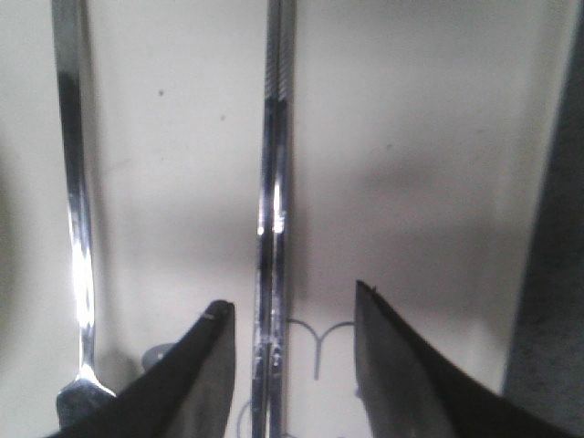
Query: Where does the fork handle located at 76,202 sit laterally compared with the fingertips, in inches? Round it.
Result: Estimate: 3 inches to the left.
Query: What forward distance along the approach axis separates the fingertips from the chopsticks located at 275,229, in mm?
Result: Still 46 millimetres.
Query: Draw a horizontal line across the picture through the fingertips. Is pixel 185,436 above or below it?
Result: Pixel 185,436 appears below the fingertips in the picture.
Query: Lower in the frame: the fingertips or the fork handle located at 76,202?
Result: In the frame, the fingertips appear lower than the fork handle located at 76,202.
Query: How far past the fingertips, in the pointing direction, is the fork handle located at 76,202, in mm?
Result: About 51 millimetres.
